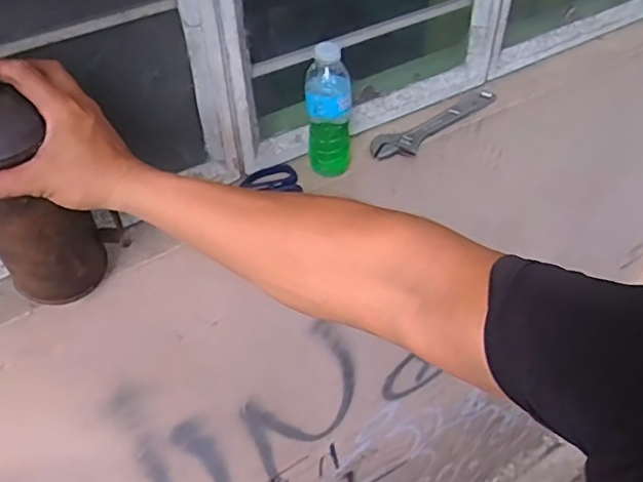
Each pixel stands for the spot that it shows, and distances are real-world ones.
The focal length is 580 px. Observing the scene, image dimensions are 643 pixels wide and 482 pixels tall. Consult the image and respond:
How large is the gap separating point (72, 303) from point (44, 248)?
0.13 m

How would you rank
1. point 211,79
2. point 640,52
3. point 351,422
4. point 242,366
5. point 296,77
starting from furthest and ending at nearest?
point 351,422 → point 640,52 → point 242,366 → point 296,77 → point 211,79

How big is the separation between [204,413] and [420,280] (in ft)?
2.43

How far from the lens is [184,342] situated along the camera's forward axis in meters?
0.87

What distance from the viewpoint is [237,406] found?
3.537 feet

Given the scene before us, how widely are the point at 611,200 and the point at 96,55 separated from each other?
4.751 ft

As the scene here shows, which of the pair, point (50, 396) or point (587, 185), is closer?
point (50, 396)

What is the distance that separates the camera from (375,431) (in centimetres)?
153.8

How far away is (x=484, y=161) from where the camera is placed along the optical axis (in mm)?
1026

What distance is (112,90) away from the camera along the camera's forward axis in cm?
66.4

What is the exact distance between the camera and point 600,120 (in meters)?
1.31

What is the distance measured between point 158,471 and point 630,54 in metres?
1.17

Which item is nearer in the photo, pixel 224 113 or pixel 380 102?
pixel 224 113

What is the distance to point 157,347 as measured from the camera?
0.84 meters

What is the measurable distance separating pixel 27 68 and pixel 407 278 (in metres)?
0.33

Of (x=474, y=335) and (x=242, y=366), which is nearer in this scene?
(x=474, y=335)

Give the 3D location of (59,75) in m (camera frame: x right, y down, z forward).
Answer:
(-0.221, -0.140, 0.492)

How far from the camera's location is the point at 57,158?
0.46 m

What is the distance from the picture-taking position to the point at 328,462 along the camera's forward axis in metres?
1.48

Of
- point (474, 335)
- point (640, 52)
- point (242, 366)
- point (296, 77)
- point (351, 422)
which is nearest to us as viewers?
point (474, 335)

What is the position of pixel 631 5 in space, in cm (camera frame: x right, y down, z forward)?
(57.6, -43.9, 108.8)

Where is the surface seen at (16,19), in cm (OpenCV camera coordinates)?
(-29.9, -21.7, 57.4)

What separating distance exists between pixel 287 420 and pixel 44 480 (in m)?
0.48
